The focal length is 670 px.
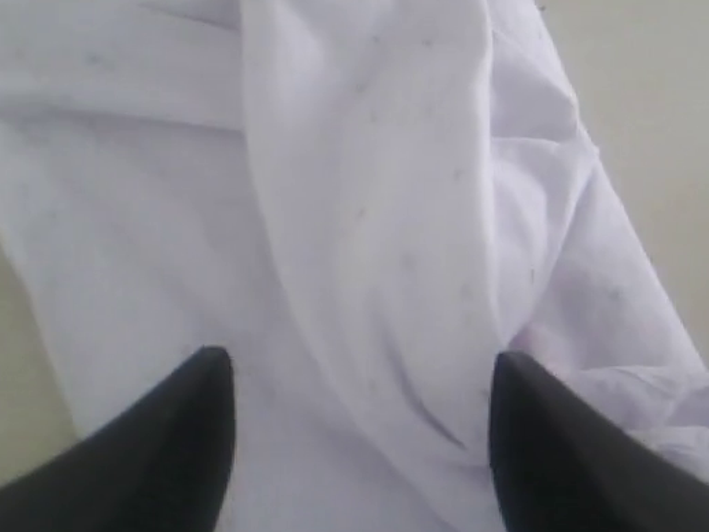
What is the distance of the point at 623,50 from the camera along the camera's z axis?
0.997 ft

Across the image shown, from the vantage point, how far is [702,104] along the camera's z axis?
308mm

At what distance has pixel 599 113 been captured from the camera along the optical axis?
0.296 meters

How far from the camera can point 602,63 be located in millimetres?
301

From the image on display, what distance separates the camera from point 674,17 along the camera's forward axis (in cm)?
31.1

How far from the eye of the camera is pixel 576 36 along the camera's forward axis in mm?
300

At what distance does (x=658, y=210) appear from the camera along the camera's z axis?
0.295 m

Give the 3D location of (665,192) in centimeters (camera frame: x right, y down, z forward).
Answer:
(13.8, -3.3, 29.7)

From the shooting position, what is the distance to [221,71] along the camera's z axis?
24.5cm

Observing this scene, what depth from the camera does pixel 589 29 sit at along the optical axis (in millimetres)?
302
